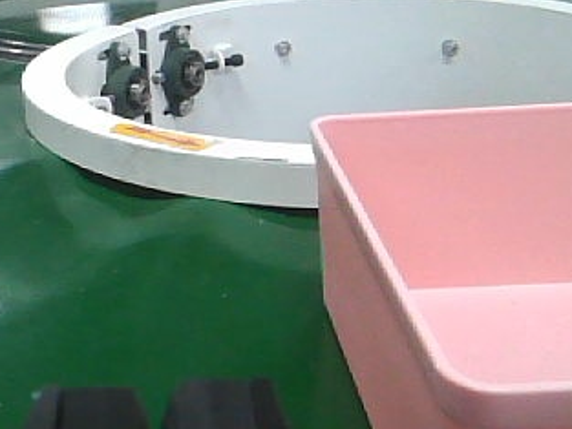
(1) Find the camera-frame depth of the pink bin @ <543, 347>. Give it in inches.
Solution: Close to 17.5 in.
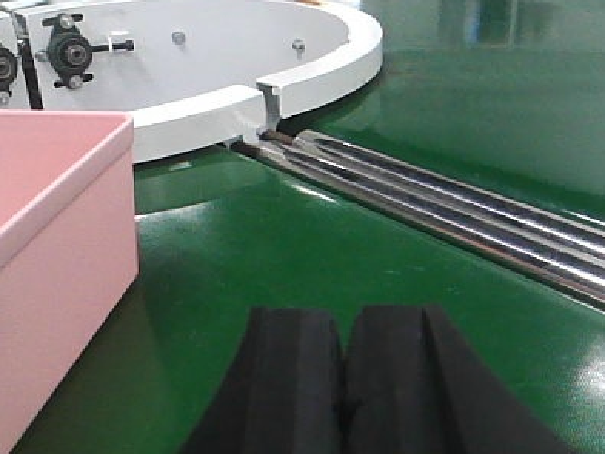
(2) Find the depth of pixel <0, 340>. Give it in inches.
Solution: Close to 12.8 in.
